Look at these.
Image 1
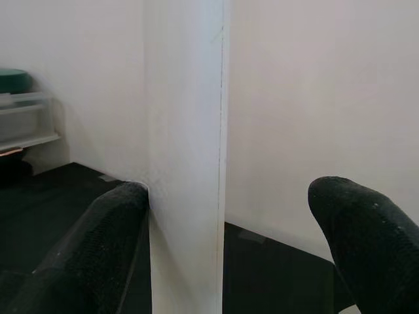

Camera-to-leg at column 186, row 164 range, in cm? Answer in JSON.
{"answer_cm": 8.5}
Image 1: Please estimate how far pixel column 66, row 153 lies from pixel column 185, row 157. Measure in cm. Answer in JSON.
{"answer_cm": 86.3}
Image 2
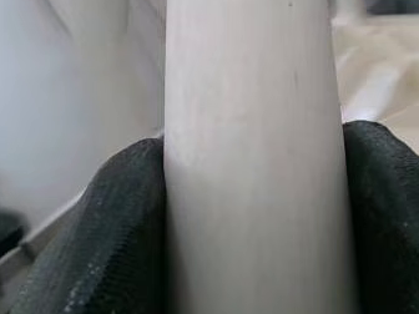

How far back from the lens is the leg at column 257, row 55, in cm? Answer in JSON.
{"answer_cm": 7.7}
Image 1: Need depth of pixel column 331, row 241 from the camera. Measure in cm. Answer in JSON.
{"answer_cm": 8.4}
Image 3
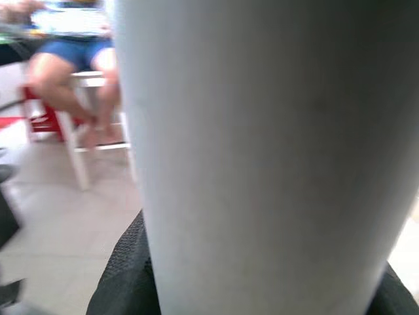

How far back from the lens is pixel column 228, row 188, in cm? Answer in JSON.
{"answer_cm": 5.3}
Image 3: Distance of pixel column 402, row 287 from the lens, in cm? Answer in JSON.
{"answer_cm": 6.4}
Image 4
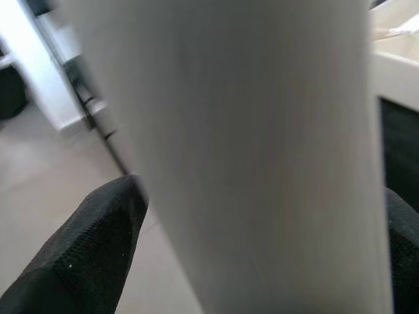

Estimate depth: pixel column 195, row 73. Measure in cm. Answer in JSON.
{"answer_cm": 4.5}
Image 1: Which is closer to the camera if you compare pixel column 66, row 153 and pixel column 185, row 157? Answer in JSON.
{"answer": "pixel column 185, row 157"}
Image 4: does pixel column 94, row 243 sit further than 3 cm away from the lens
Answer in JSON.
{"answer": true}
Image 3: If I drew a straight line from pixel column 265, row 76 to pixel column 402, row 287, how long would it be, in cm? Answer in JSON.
{"answer_cm": 6.2}
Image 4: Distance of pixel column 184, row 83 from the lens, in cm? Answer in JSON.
{"answer_cm": 4.6}
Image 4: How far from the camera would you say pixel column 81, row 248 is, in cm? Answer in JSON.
{"answer_cm": 6.0}
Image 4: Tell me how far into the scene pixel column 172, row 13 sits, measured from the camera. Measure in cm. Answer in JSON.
{"answer_cm": 4.2}
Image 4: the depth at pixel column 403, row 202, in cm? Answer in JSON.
{"answer_cm": 7.0}
